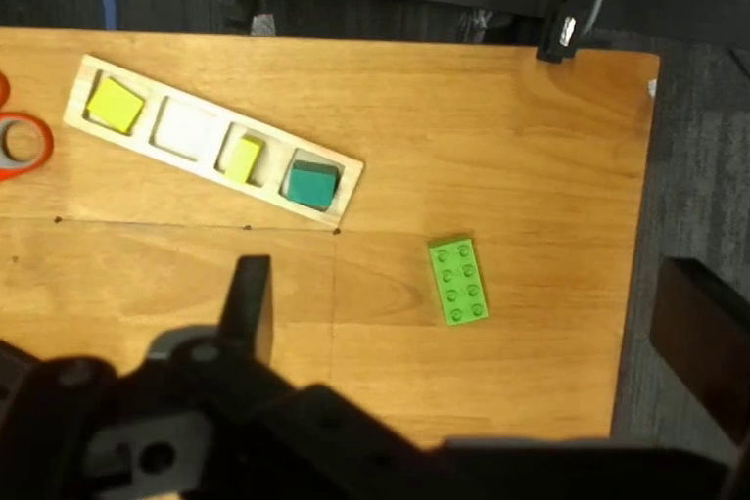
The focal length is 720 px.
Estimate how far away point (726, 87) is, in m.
1.392
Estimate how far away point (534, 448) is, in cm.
9.7
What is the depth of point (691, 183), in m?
1.431
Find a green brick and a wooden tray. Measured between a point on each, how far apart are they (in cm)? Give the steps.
Green brick: pixel (457, 280), depth ≈ 53.5 cm
Wooden tray: pixel (204, 166), depth ≈ 52.9 cm
Gap across the image ≈ 20.6 cm
Depth gap = 53.5 - 52.9 = 0.6 cm
Distance = √(gap across the image² + depth gap²) = √(20.6² + 0.6²) = 20.6 cm
